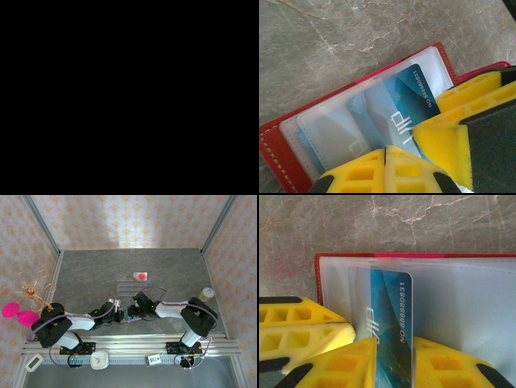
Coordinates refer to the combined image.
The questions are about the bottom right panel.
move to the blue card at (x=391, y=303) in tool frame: Left 0.1cm / up 2.8cm / back 0.3cm.
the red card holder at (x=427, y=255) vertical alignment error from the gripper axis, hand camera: Up 4.5cm.
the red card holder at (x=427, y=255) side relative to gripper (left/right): Right.
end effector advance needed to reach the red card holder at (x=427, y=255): 1.5cm.
